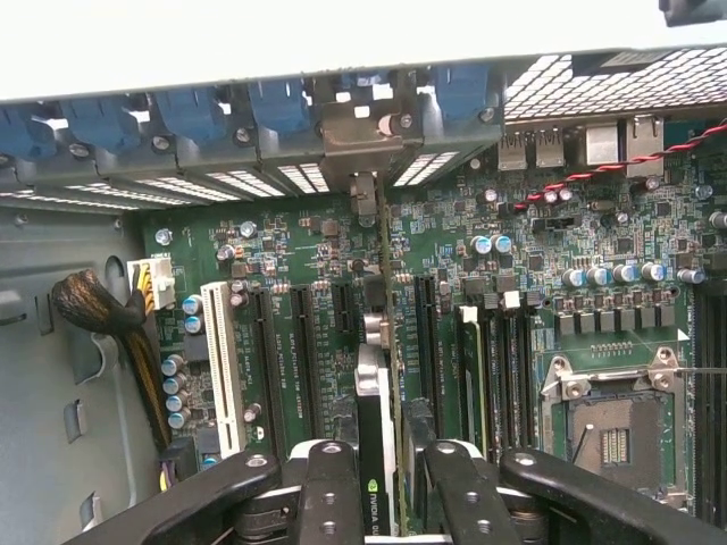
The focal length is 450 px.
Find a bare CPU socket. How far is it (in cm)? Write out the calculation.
Location: (613, 432)
Edge pixels: (568, 436), (661, 441)
Size in pixels = √((661 - 568)² + (441 - 436)²) = 93 px
Real size ≈ 5.2 cm
Depth = focal length · real size / size in pixels = 450 · 5.2 / 93 = 25.2 cm
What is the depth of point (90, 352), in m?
0.182
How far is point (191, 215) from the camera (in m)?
0.221
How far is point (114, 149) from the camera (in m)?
0.107
